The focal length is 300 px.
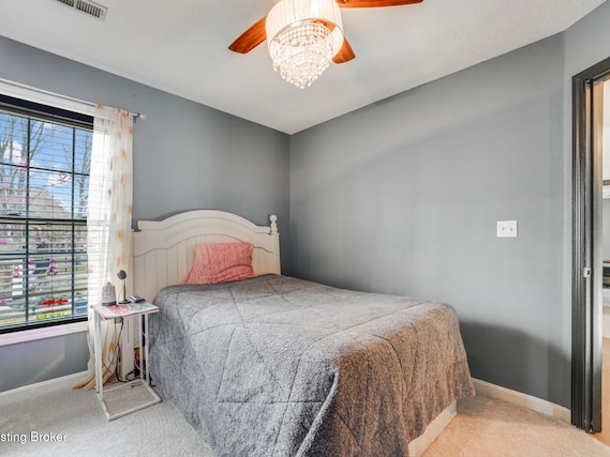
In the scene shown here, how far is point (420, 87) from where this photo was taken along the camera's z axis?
2632 mm

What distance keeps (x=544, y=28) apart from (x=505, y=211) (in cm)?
117

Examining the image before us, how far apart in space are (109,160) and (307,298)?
6.11 feet

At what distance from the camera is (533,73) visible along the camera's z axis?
210 cm

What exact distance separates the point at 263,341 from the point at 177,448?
85 cm

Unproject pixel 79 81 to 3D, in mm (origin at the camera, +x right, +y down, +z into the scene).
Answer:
(-1718, -1118, 2186)

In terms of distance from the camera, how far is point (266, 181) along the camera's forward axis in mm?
3558

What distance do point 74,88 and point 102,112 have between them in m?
0.24

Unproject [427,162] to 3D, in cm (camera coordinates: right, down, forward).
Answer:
(103, -56, 259)

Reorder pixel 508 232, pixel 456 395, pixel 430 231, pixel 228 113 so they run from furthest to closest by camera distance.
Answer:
pixel 228 113, pixel 430 231, pixel 508 232, pixel 456 395

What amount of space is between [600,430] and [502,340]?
62cm

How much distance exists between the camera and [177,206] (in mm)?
2739

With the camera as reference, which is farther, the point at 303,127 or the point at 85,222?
the point at 303,127

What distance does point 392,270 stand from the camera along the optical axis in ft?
9.19

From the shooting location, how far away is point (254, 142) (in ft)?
11.2

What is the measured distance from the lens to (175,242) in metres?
2.62

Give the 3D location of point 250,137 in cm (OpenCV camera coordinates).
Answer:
(-63, -104, 338)

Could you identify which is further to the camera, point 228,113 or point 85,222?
point 228,113

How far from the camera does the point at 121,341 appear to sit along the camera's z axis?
2.24 m

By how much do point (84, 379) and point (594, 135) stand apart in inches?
148

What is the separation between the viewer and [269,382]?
1.22 meters

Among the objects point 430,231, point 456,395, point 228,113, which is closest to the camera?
point 456,395
